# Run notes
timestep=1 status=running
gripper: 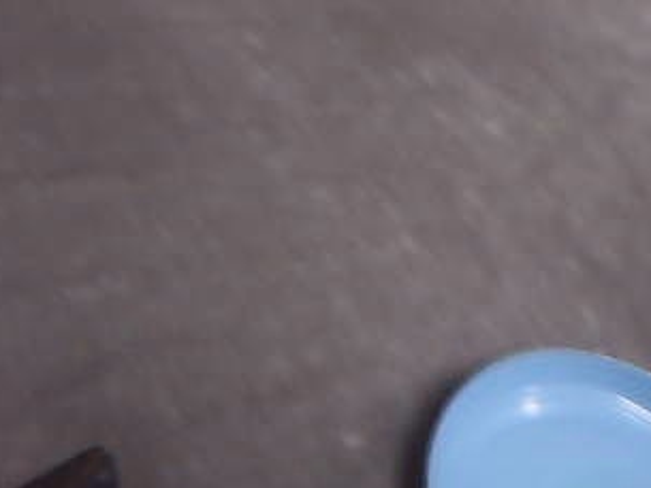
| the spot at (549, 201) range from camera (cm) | 64.7 |
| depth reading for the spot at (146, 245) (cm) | 51.9 |
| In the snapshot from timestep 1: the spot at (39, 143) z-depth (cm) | 55.2 |
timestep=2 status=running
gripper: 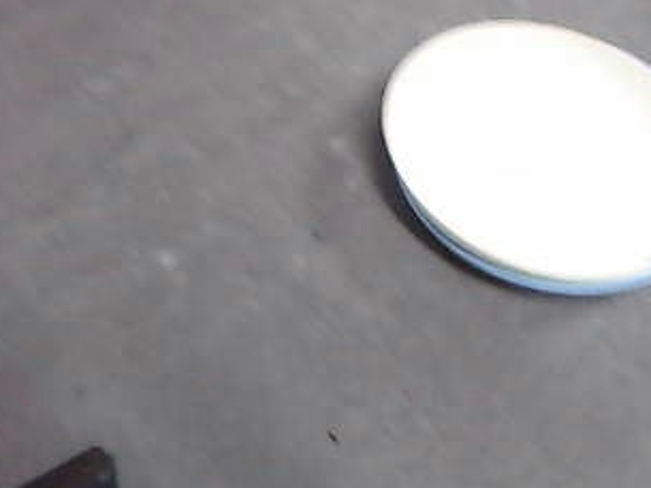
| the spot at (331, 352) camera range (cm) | 50.9 |
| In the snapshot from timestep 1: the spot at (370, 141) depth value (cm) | 63.7 |
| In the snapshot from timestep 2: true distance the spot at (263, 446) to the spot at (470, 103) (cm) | 24.9 |
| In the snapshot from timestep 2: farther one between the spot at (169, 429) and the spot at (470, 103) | spot at (470, 103) |
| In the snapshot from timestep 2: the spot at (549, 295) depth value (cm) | 53.0 |
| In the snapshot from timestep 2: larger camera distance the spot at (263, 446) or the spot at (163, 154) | spot at (163, 154) |
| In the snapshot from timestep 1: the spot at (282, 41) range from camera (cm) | 69.3 |
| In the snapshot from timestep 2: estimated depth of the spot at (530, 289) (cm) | 52.7 |
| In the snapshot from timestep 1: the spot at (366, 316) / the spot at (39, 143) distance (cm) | 19.8 |
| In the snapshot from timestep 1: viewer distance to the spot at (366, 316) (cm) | 52.5 |
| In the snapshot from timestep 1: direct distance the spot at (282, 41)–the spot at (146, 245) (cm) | 23.4 |
